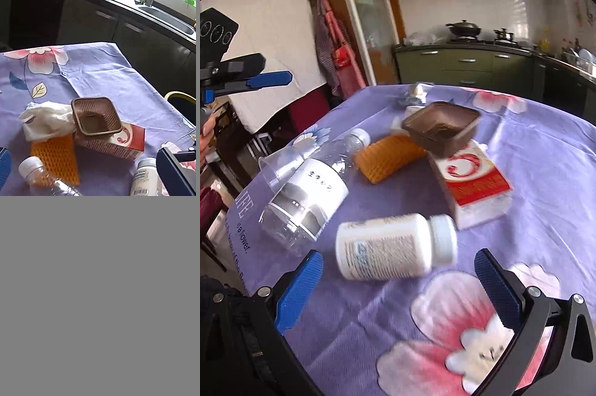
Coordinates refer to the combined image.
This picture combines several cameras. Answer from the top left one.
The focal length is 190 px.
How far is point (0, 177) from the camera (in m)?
0.095
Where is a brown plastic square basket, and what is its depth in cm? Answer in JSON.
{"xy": [95, 120], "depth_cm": 30.9}
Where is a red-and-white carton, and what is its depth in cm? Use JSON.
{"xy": [119, 142], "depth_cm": 28.8}
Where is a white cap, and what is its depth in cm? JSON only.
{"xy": [31, 166], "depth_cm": 21.9}
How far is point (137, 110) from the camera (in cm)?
41.5
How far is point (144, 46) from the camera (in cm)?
90.1
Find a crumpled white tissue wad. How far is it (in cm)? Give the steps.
Position in the image: (48, 120)
Edge pixels: (22, 125), (72, 113)
Apparent span = sqrt((72 - 22)^2 + (125 - 113)^2) = 51 px
Real span: about 8.1 cm
Depth = focal length * real span / apparent span = 190 * 8.1 / 51 = 30.2 cm
